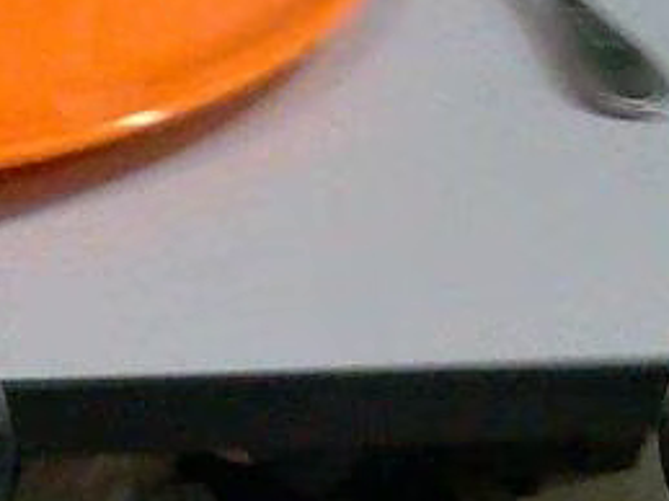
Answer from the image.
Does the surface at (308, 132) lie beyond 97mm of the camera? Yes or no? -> yes
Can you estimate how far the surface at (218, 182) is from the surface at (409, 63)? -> 72mm
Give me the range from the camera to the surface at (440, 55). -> 264mm
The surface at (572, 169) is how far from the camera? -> 220mm
